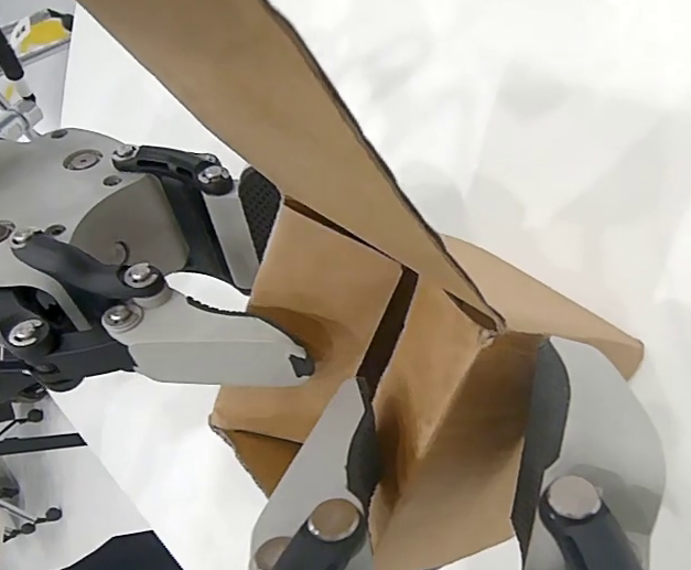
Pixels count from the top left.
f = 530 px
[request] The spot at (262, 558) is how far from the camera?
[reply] about 0.085 m
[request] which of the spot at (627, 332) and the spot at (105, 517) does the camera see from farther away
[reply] the spot at (105, 517)
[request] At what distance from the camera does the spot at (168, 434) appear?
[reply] about 0.379 m
